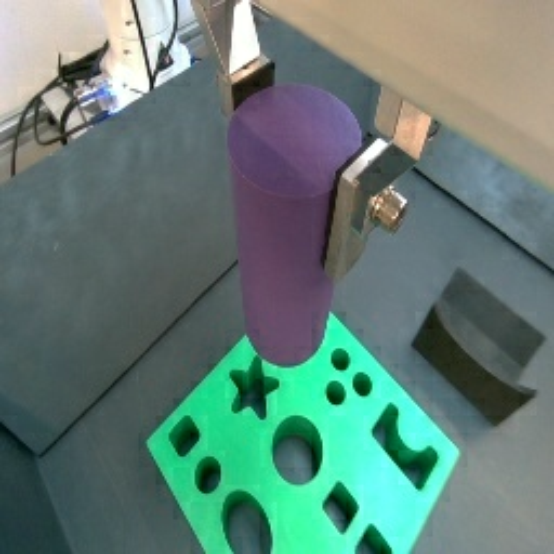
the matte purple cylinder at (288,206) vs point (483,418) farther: point (483,418)
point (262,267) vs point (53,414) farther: point (53,414)
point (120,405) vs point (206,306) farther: point (206,306)
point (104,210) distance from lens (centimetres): 40.5
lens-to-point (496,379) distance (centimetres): 37.0
